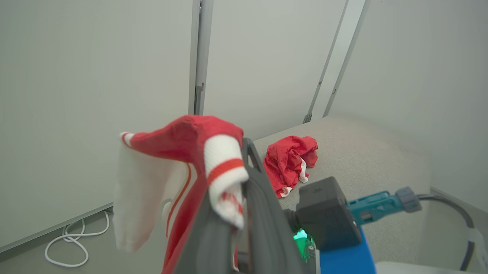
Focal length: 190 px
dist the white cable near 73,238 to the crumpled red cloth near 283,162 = 74.5 cm
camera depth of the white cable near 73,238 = 59.9 cm
